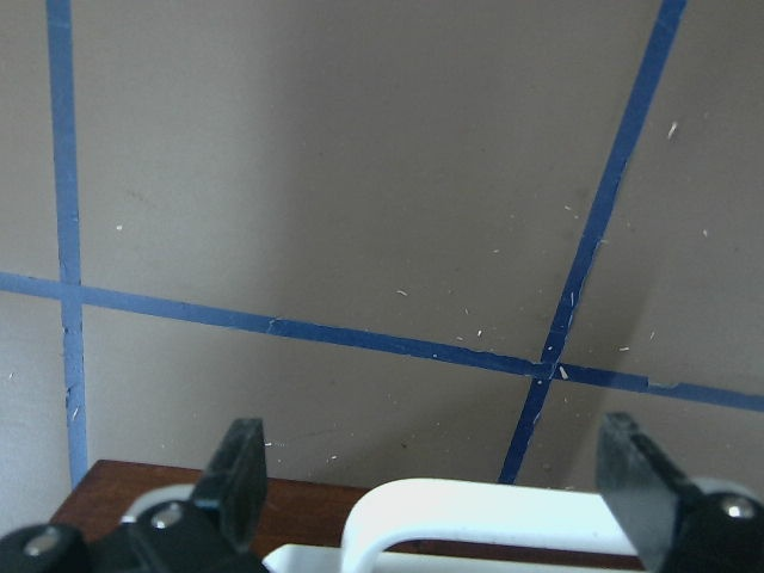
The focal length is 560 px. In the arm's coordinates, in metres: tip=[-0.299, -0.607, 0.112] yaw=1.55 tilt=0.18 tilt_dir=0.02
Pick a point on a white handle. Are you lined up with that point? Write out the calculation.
White handle: at (404, 510)
Going straight down, the gripper lands at: (418, 273)
Offset right in the picture ≈ -0.008 m
Offset up in the picture ≈ -0.047 m
Picture right, in the arm's axes = (cos(yaw), sin(yaw)) = (cos(1.55), sin(1.55)) = (0.021, 1.000)
Picture up, in the arm's axes = (-sin(yaw), cos(yaw)) = (-1.000, 0.021)
Move = offset right * picture right + offset up * picture up = -0.008 * (0.021, 1.000) + (-0.047) * (-1.000, 0.021) = (0.047, -0.009) m
Target = tip + move = (-0.299, -0.607) + (0.047, -0.009) = (-0.252, -0.616) m
Length of the move = sqrt(0.047^2 + (-0.009)^2) = 0.048 m
Lined up (within 0.02 m)? 0.048 >= 0.02, so no
